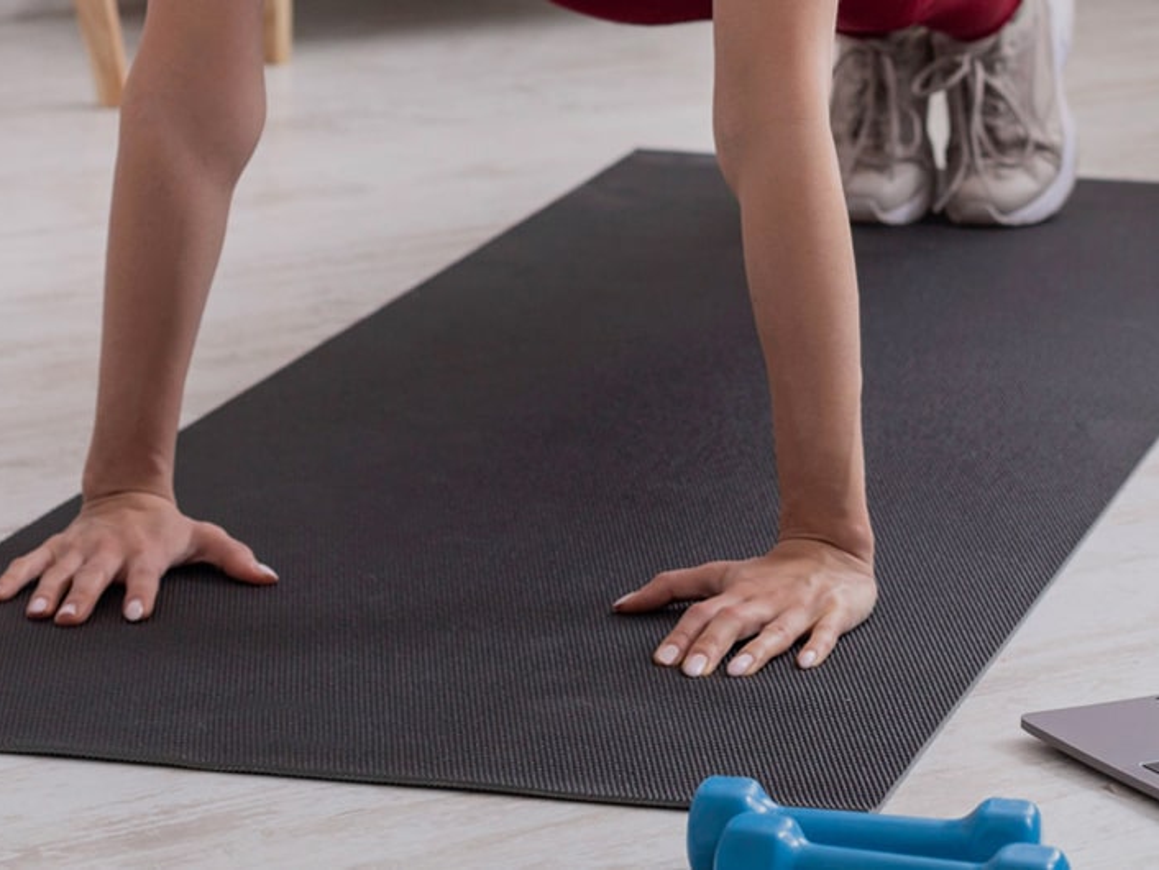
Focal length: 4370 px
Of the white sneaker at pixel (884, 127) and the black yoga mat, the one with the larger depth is the white sneaker.
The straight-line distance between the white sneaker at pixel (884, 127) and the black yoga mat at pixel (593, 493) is 1.01 metres.
